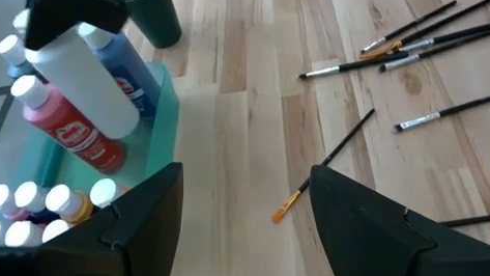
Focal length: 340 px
**Question:** Turning the photo upside down by spinning it 180 degrees, on which side would the dark cup appear, left or right?
**Answer:** Right.

**Question:** Measuring distance in pixels from the image's bottom edge, which of the white bottle at (x=65, y=61) or the dark cup is closer?
**Answer:** The white bottle.

**Question:** Which direction would be a mistaken instruction for sliding from the dark cup over to the white cap at (x=28, y=89) in this image, left or right?
**Answer:** Right.

**Question:** Suppose you list the objects from nearest to farthest relative to the camera. Is the dark cup listed earlier than the white bottle at (x=65, y=61)?
**Answer:** No.

**Question:** To get the white bottle at (x=65, y=61) more centred, should the arm rotate the camera a bit left?
**Answer:** Yes.

